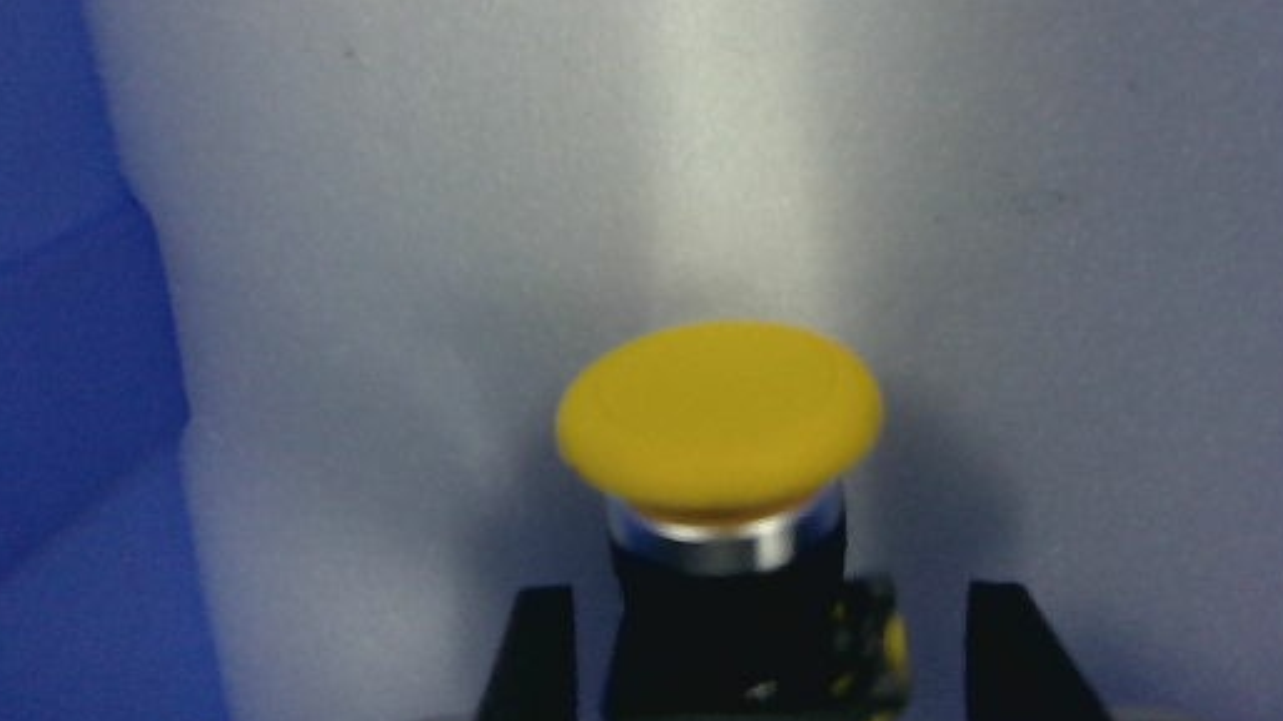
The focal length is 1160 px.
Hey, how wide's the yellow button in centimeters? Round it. 4
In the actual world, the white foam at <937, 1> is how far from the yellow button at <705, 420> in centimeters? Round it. 6
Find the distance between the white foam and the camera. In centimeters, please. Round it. 15
